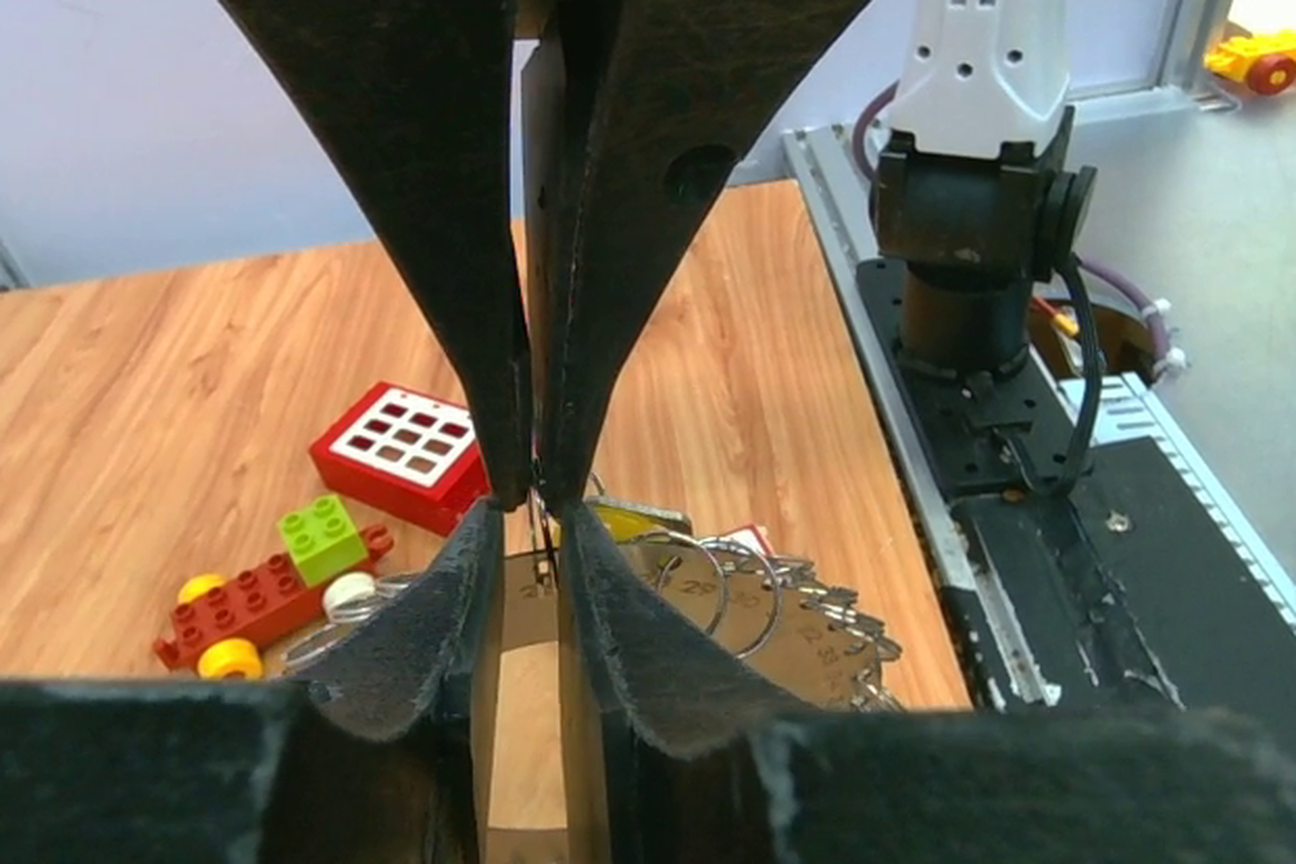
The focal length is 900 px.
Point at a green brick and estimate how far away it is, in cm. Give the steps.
Location: (319, 534)
Edge pixels: (307, 509), (338, 572)
Size in the image = √((338 - 307)² + (572 - 509)²) = 70 px
True size ≈ 3.4 cm
Distance from the camera = focal length · true size / size in the image = 900 · 3.4 / 70 = 43.7 cm
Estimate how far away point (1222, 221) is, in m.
0.548
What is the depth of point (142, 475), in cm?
56.1
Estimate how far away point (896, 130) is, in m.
0.401
